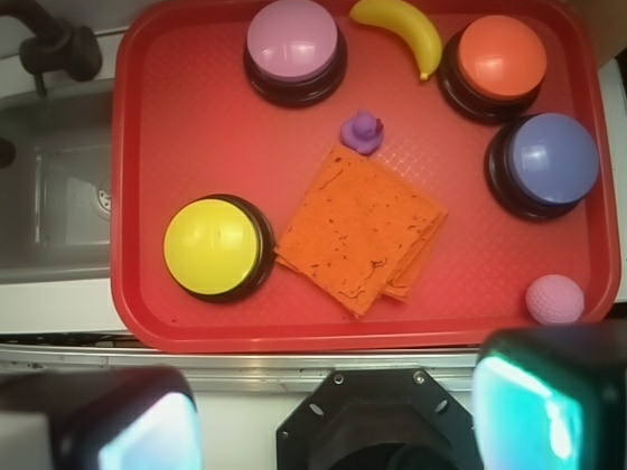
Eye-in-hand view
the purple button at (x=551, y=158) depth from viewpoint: 0.27 meters.
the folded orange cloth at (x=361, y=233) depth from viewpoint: 0.28 meters.
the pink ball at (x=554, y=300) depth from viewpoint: 0.28 meters.
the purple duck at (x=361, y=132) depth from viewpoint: 0.28 meters.
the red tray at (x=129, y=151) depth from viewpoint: 0.30 meters.
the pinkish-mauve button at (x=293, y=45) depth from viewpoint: 0.27 meters.
